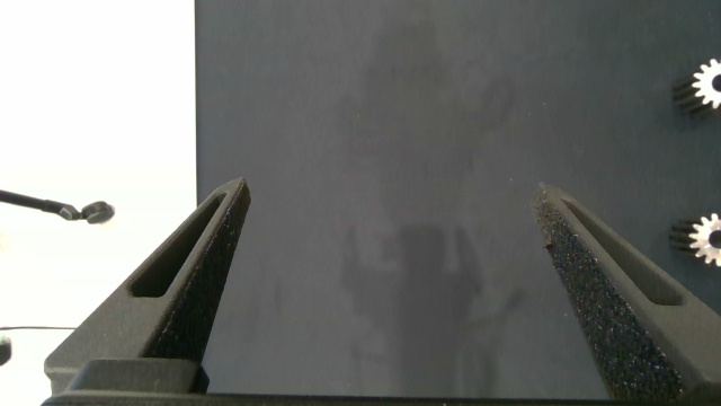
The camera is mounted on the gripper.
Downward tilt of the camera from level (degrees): 81
